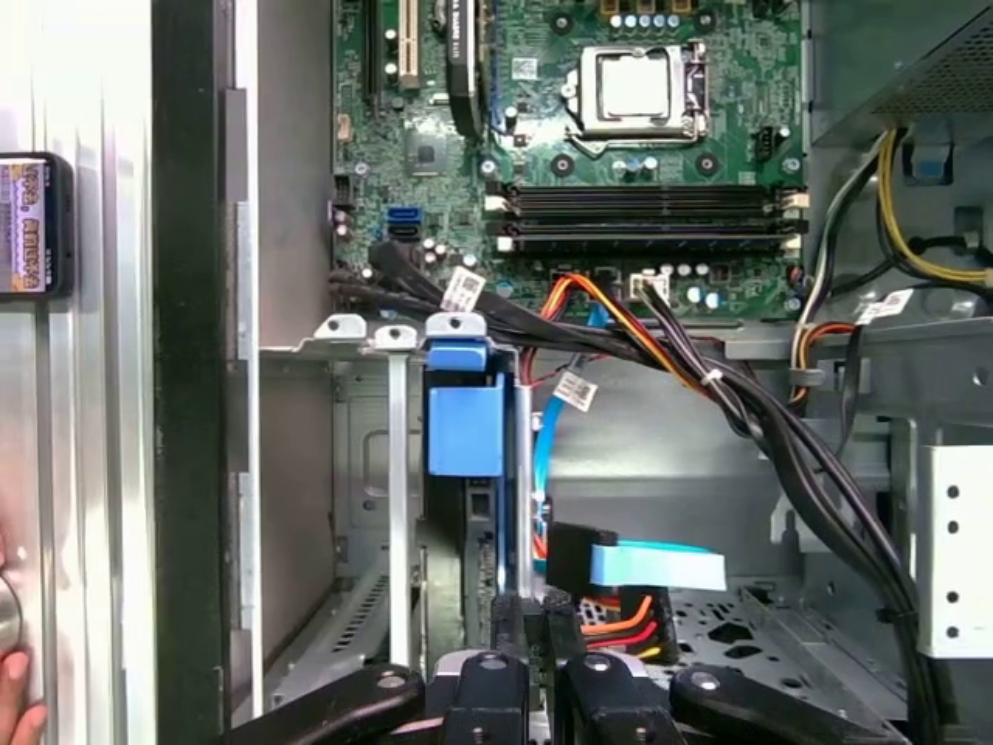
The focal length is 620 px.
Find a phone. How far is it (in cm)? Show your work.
Location: (36, 179)
Edges: (37, 152), (37, 300)
Size in the image = 300 - 152 = 148 px
True size ≈ 8.0 cm
Distance from the camera = focal length · true size / size in the image = 620 · 8.0 / 148 = 33.5 cm
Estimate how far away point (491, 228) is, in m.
0.306
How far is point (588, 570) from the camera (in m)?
0.131
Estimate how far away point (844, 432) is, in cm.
24.9
